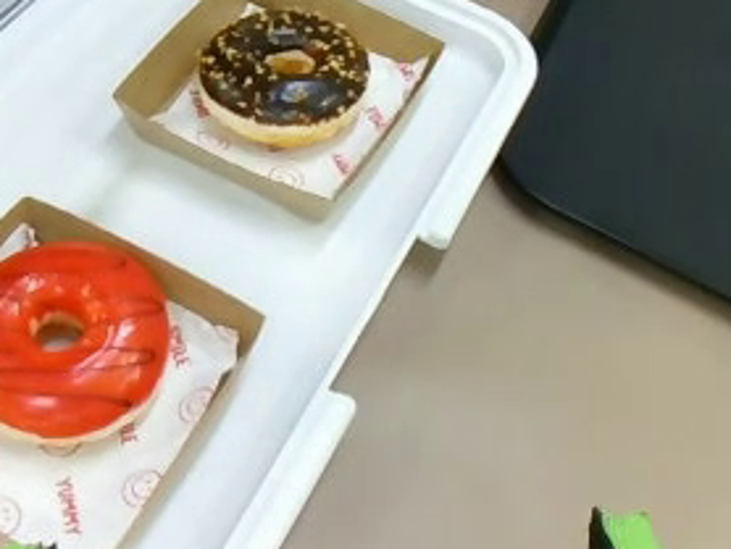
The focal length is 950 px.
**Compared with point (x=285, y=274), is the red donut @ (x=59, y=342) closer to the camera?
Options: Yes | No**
Yes

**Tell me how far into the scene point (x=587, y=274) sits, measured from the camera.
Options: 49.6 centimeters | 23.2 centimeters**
49.6 centimeters

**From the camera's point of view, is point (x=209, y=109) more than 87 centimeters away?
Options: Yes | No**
No

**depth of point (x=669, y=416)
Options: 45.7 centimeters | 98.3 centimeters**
45.7 centimeters

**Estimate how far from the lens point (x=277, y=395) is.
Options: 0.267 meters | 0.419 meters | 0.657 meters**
0.419 meters

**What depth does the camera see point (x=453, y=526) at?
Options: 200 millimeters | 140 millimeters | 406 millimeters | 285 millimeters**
406 millimeters

